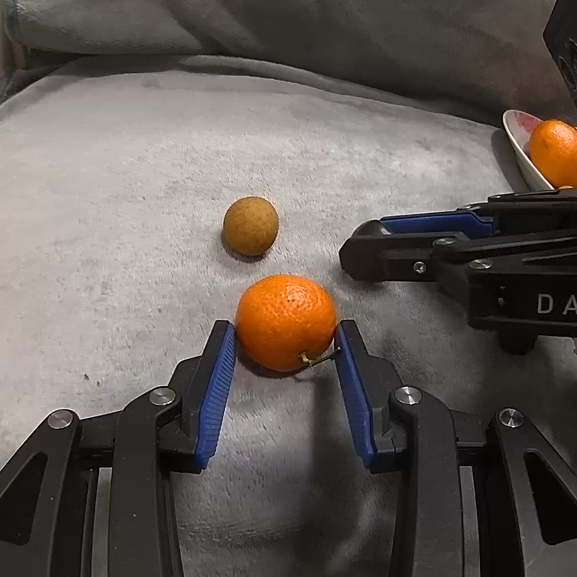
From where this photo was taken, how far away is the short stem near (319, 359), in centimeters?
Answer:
12.0 centimeters
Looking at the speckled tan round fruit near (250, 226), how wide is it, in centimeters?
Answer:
2.5 centimeters
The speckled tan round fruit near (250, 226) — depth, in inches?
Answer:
5.8 inches
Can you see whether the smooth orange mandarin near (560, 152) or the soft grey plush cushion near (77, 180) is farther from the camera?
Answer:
The smooth orange mandarin
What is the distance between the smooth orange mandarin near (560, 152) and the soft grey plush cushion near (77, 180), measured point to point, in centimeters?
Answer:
36.3 centimeters
